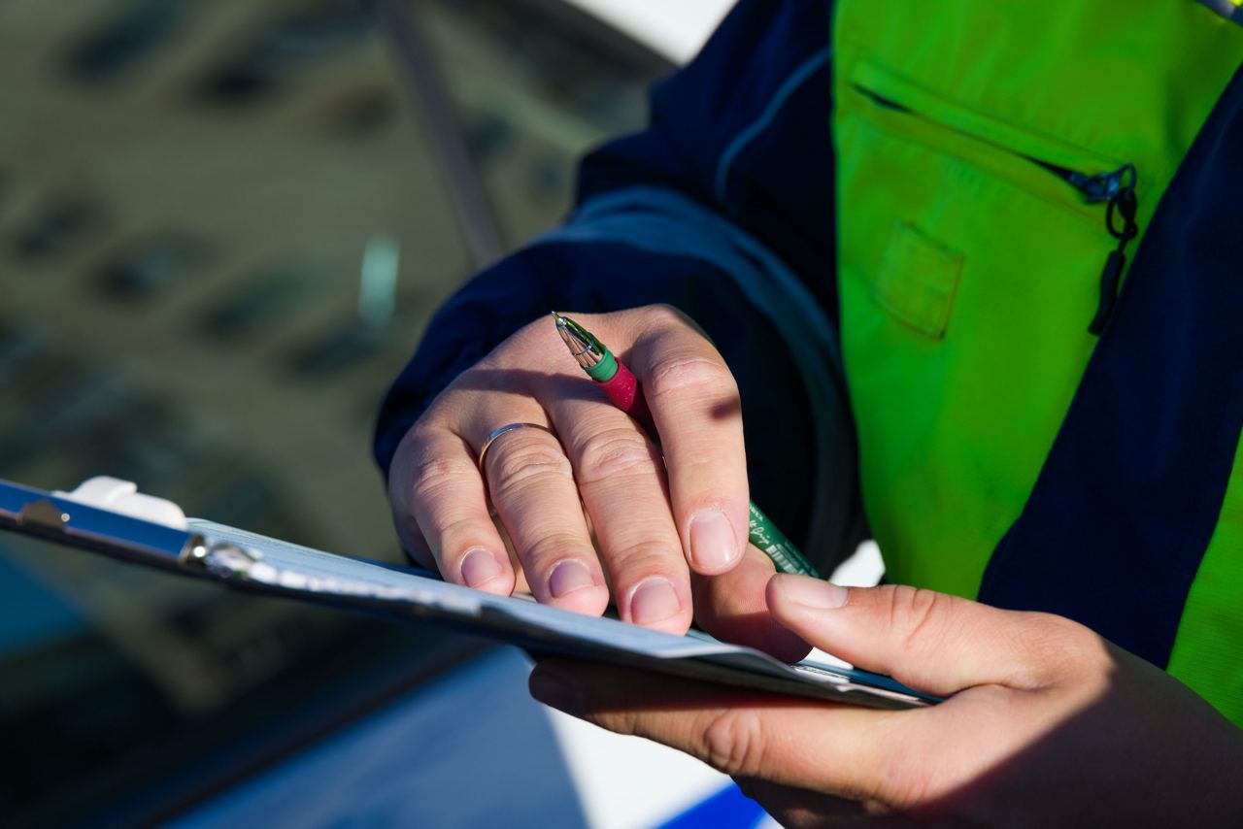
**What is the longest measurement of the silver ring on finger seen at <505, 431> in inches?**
about 0.7in

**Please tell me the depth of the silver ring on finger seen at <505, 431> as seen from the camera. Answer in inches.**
about 18.9in

